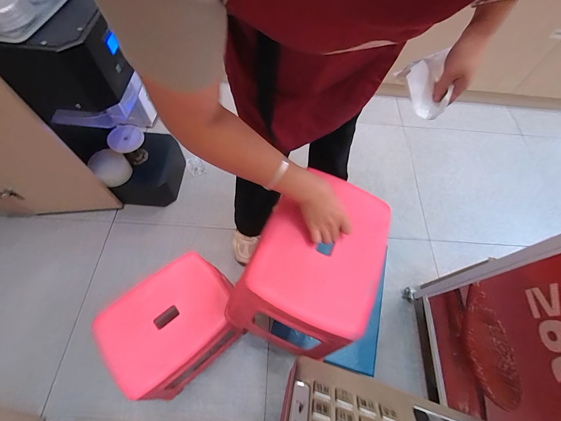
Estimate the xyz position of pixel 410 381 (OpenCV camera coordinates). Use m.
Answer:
(0.386, 0.509, 0.786)

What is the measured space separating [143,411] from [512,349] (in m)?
0.902

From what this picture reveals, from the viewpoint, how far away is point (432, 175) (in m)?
1.219

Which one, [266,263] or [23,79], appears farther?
[23,79]

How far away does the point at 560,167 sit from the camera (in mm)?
1351

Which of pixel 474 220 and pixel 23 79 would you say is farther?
pixel 474 220

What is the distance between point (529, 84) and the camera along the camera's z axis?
1.566 metres

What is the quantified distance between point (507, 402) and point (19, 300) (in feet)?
4.439

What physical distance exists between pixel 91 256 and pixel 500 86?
218.1 cm

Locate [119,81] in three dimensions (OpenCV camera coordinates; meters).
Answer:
(-0.380, -0.304, 0.621)

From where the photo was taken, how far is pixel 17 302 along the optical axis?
2.857 feet

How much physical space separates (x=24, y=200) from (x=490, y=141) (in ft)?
6.890

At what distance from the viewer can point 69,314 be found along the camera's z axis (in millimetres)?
858

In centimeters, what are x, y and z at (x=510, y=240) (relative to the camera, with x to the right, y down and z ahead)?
(106.5, 14.0, 122.0)

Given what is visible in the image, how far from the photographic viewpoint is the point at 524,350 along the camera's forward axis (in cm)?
47.5

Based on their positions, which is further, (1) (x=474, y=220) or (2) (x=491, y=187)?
(2) (x=491, y=187)

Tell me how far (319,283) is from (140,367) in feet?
1.443

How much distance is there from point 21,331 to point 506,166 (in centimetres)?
211.6

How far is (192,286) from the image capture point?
2.129 ft

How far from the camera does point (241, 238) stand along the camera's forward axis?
36.13 inches

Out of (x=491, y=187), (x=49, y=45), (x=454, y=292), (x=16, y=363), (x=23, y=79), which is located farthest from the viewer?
(x=491, y=187)

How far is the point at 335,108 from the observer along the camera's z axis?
0.566 m

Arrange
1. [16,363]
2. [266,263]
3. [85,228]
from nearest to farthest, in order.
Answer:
[266,263], [16,363], [85,228]
